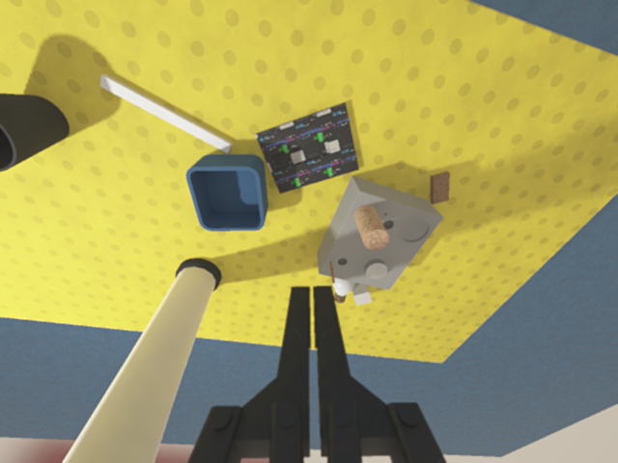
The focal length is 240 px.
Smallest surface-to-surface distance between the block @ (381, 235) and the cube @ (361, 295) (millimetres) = 43
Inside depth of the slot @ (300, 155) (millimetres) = 7
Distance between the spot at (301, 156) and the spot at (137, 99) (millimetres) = 236
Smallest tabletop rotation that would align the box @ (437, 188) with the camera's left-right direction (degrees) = 74
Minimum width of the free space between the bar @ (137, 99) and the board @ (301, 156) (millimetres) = 39
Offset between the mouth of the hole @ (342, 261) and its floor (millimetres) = 11
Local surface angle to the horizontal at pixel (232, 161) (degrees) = 90
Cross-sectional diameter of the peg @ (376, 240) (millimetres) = 34
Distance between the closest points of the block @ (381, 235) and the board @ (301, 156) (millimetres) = 9
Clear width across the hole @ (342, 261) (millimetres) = 17
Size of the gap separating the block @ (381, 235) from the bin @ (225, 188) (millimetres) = 119
